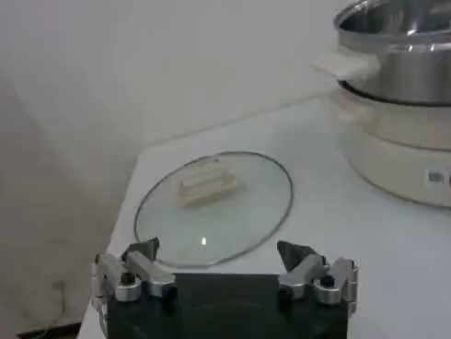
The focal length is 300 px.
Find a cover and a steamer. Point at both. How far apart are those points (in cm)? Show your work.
Cover: at (215, 207), depth: about 51.7 cm
Steamer: at (427, 101), depth: about 30.5 cm
Difference in the image plane: about 24.6 cm
Depth difference = 51.7 - 30.5 = 21.2 cm
Distance = sqrt(difference in the image plane^2 + depth difference^2) = sqrt(24.6^2 + 21.2^2) = 32.5 cm
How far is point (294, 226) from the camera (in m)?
0.434
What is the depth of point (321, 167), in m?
0.515
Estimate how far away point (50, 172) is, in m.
0.875
